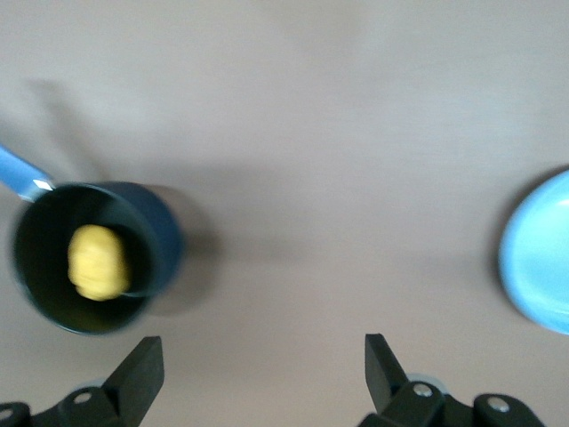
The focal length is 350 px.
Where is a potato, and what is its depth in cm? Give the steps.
Position in the image: (99, 260)
Edges: (99, 226), (99, 301)
Span in the image = 301 - 226 = 75 px
Physical span ≈ 8.9 cm
Depth = focal length * physical span / span in the image = 350 * 8.9 / 75 = 41.5 cm
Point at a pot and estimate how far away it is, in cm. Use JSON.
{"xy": [166, 243], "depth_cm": 38.7}
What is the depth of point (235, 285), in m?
0.443
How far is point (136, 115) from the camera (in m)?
0.414
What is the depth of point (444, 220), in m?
0.402
